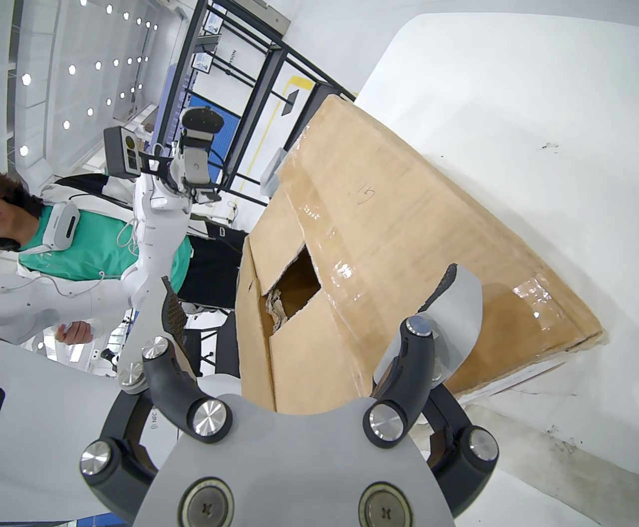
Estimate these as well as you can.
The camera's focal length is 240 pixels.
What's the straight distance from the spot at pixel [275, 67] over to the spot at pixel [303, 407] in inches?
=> 53.9
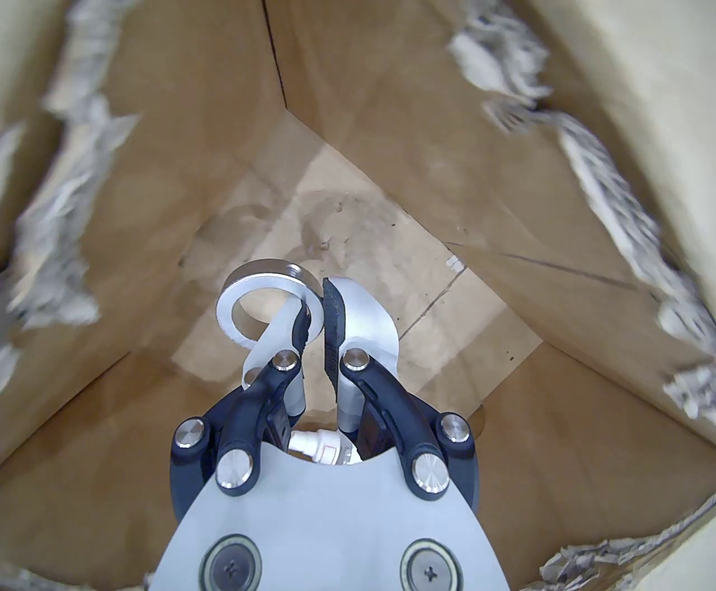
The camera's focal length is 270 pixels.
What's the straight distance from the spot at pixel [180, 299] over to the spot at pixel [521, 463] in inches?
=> 11.7
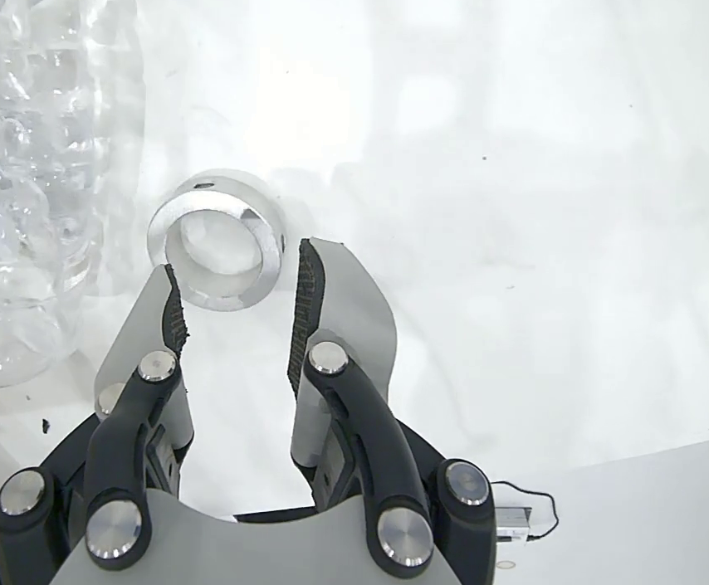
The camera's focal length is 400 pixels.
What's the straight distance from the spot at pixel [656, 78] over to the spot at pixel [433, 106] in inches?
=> 6.2
